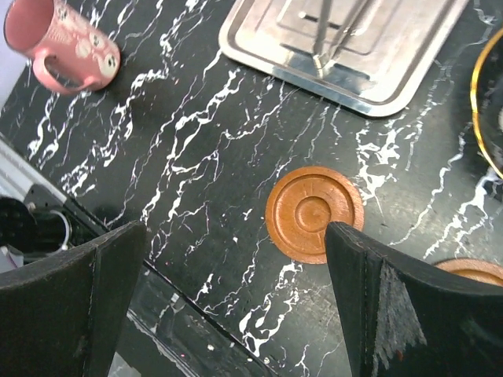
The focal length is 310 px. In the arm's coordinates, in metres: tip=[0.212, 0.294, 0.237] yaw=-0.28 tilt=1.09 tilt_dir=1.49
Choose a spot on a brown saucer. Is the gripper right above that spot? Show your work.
Brown saucer: at (313, 196)
Spot straight below the gripper: (308, 237)
Offset right in the image ≈ 0.007 m
Offset up in the image ≈ 0.046 m
Image right, in the arm's axes = (cos(yaw), sin(yaw)) = (cos(-0.28), sin(-0.28)) = (0.961, -0.276)
Image up, in the arm's axes = (-sin(yaw), cos(yaw)) = (0.276, 0.961)
Move = offset right × image right + offset up × image up = 0.007 × (0.961, -0.276) + 0.046 × (0.276, 0.961) = (0.019, 0.042) m
Target = tip + move = (0.212, 0.294) + (0.019, 0.042) = (0.231, 0.336) m
Length of the move = √(0.019² + 0.042²) = 0.046 m
Lined up (within 0.02 m)? 0.046 ≥ 0.02, so no
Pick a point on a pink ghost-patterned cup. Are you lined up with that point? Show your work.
Pink ghost-patterned cup: at (55, 31)
Spot straight below the gripper: (308, 237)
Offset right in the image ≈ -0.277 m
Offset up in the image ≈ 0.248 m
Image right, in the arm's axes = (cos(yaw), sin(yaw)) = (cos(-0.28), sin(-0.28)) = (0.961, -0.276)
Image up, in the arm's axes = (-sin(yaw), cos(yaw)) = (0.276, 0.961)
Move = offset right × image right + offset up × image up = -0.277 × (0.961, -0.276) + 0.248 × (0.276, 0.961) = (-0.198, 0.315) m
Target = tip + move = (0.212, 0.294) + (-0.198, 0.315) = (0.014, 0.609) m
Length of the move = √((-0.198)² + 0.315²) = 0.372 m
Lined up (within 0.02 m)? 0.372 ≥ 0.02, so no
